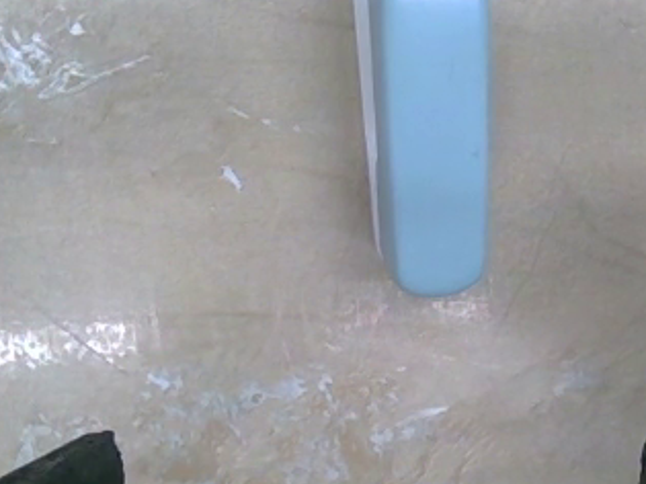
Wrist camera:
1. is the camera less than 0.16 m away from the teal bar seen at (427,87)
no
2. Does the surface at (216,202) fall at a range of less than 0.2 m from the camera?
no
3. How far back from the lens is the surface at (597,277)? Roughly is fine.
around 0.29 m
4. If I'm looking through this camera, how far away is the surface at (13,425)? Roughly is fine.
around 0.29 m
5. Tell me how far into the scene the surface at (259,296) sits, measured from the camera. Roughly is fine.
around 0.28 m
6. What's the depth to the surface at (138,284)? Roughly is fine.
around 0.28 m
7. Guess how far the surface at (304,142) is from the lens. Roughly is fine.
around 0.27 m
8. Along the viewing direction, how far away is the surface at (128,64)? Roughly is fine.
around 0.26 m
